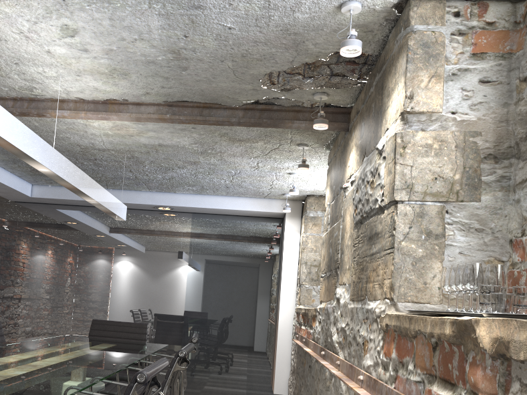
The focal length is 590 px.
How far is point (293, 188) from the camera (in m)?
4.809
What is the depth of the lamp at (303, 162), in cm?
398.3
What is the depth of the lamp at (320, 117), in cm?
302.2
